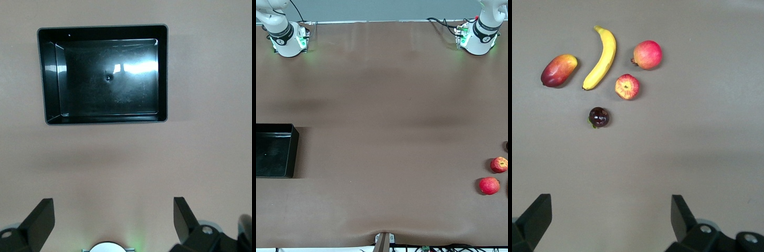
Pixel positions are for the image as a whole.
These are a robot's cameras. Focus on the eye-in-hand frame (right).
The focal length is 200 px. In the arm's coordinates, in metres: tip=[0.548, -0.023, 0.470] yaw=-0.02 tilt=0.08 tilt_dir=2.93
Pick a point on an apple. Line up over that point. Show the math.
Apple: pixel (627, 86)
Spot straight below the gripper: (632, 136)
Error right in the picture ≈ -0.010 m
Error up in the picture ≈ 0.146 m
Picture right, in the arm's axes = (cos(yaw), sin(yaw)) = (cos(-0.02), sin(-0.02)) = (1.000, -0.020)
Picture up, in the arm's axes = (-sin(yaw), cos(yaw)) = (0.020, 1.000)
Move = error right * picture right + error up * picture up = -0.010 * (1.000, -0.020) + 0.146 * (0.020, 1.000) = (-0.007, 0.146) m
New position = tip + move = (0.548, -0.023) + (-0.007, 0.146) = (0.541, 0.123) m
Length of the move = sqrt((-0.007)^2 + 0.146^2) = 0.146 m
Lined up already (within 0.02 m)? 0.146 >= 0.02, so no
